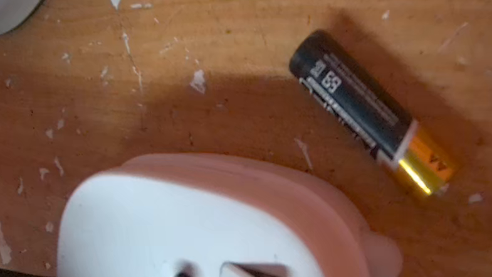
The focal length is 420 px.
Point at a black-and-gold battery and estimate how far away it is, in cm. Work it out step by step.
Location: (326, 69)
Edges: (300, 44), (444, 188)
Size in the image = √((444 − 300)² + (188 − 44)²) = 204 px
Actual size ≈ 4.9 cm
Distance from the camera = focal length × actual size / size in the image = 420 × 4.9 / 204 = 10.1 cm
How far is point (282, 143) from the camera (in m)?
0.131
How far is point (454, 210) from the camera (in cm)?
11.0
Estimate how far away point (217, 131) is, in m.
0.141
